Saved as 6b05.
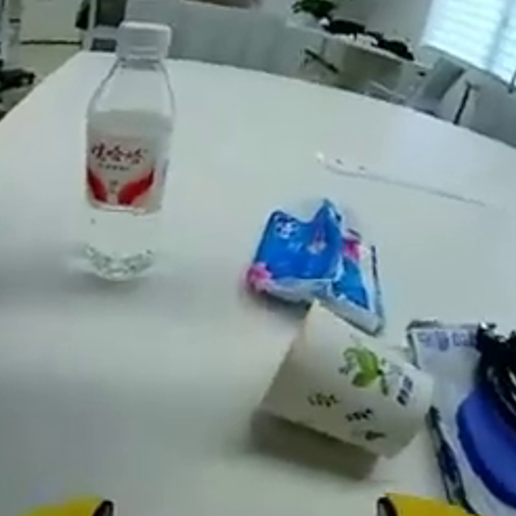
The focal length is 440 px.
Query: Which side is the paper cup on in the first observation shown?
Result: right
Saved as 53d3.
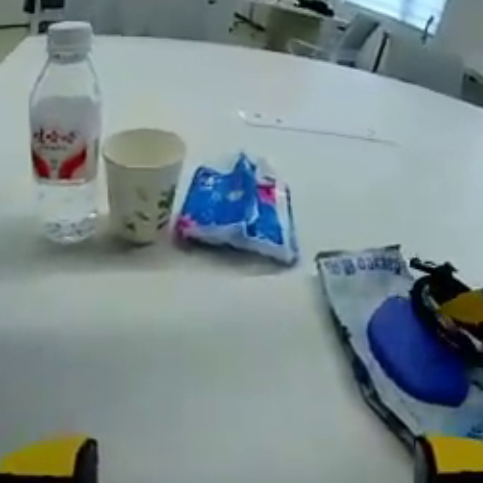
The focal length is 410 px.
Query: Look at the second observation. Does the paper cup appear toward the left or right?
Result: left
